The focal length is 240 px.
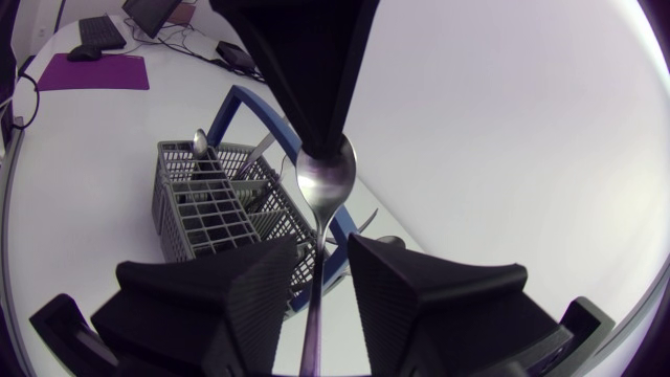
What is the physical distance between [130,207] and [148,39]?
863mm

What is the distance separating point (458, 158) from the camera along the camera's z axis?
611 mm

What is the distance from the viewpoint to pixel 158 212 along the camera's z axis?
0.24 metres

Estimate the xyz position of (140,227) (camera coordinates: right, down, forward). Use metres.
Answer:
(-0.250, 0.069, 0.246)

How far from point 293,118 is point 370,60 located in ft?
2.47

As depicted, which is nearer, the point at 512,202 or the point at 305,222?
the point at 305,222

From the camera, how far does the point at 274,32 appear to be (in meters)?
0.07

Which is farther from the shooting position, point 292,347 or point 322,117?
point 292,347

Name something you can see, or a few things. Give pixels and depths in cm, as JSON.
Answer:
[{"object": "spoon", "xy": [326, 179], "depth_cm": 11.0}]

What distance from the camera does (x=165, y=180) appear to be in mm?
193

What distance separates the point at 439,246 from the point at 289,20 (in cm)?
74.4

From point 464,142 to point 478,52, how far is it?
0.28 m

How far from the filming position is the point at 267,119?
197mm

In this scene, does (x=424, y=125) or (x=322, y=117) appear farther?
(x=424, y=125)

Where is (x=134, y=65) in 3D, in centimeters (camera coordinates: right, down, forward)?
(-57.1, -33.3, 48.1)

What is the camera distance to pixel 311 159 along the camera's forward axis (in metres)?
0.11

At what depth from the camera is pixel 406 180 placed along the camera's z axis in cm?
70.6

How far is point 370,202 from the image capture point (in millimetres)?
694
